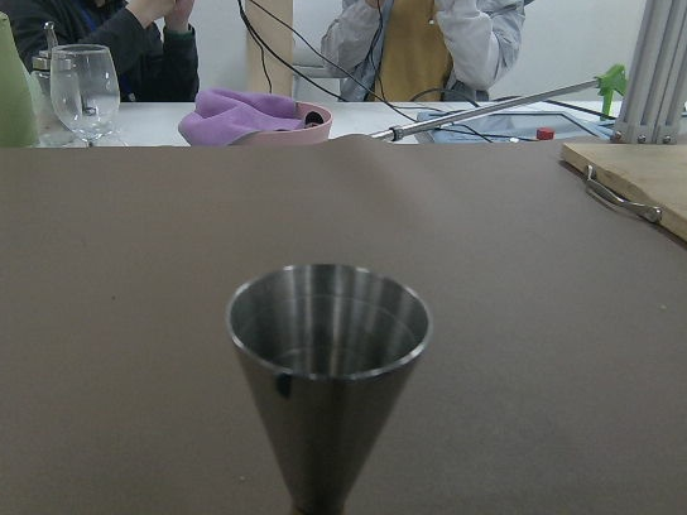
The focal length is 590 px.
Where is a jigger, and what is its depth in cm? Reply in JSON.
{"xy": [331, 337], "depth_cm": 15.5}
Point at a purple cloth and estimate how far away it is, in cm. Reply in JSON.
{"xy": [225, 116], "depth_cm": 74.3}
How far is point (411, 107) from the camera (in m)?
1.306
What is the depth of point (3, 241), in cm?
42.0
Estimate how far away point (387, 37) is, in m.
1.393
